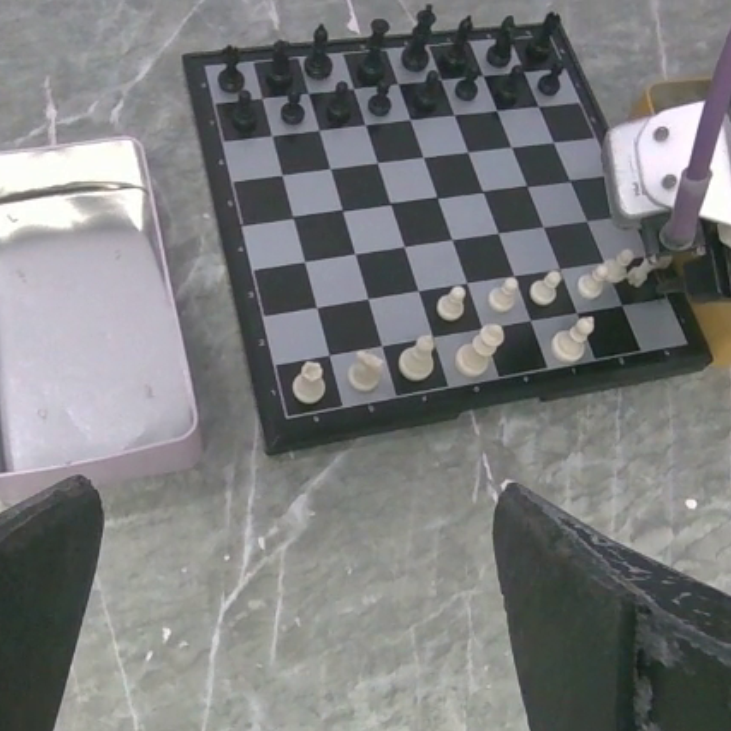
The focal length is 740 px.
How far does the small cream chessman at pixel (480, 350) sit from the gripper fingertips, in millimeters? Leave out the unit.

283

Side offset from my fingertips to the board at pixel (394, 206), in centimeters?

4.7 to the right

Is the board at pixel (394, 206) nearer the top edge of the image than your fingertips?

yes

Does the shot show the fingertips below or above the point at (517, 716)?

above

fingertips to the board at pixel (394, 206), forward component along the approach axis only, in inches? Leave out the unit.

12.4

